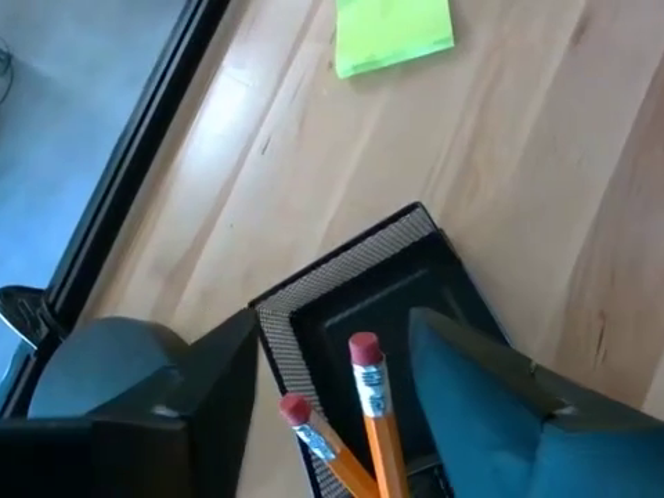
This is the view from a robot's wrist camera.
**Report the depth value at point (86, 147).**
It's roughly 76.7 inches from the lens.

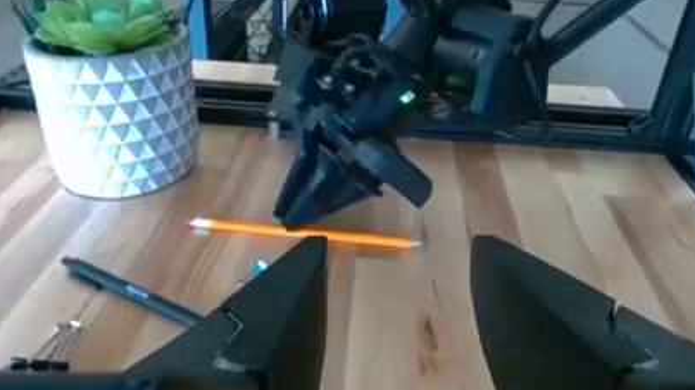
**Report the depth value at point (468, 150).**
It's roughly 22.9 inches from the lens.

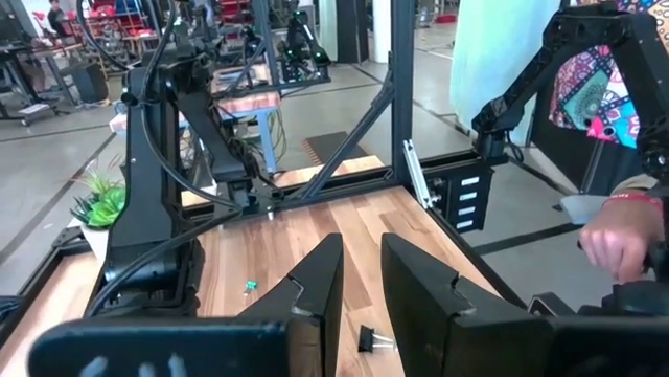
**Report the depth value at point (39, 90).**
It's roughly 191.5 inches from the lens.

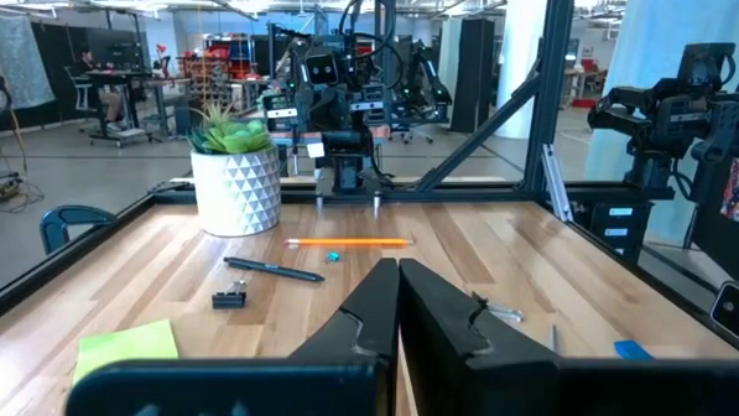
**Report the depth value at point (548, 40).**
It's roughly 27.1 inches from the lens.

